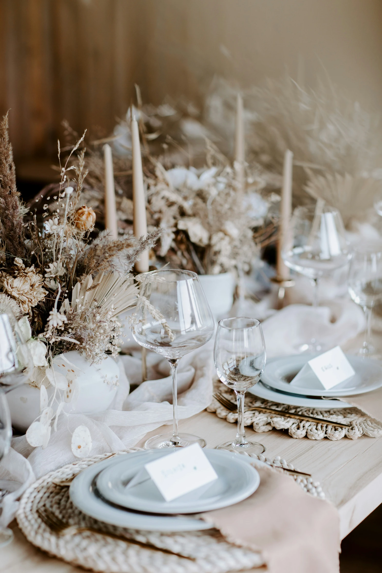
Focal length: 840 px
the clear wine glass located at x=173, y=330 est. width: 10.9 centimetres
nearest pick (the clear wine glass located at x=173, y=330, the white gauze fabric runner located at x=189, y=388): the clear wine glass
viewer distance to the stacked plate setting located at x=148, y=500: 93.8 centimetres
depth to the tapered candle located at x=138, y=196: 136.3 centimetres
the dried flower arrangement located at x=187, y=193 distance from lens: 161.6 centimetres
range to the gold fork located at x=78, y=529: 92.4 centimetres
